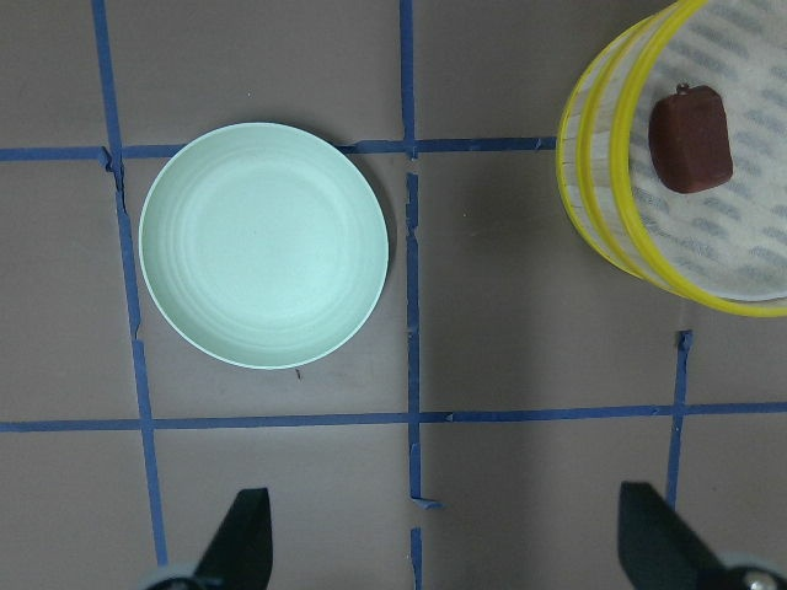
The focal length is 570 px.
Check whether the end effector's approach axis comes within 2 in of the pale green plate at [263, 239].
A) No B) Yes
A
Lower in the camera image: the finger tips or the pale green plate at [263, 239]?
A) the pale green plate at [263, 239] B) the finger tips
B
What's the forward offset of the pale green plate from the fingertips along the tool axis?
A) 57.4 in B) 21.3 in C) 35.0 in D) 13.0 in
D
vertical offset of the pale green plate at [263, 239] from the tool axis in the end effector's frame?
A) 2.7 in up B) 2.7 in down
A
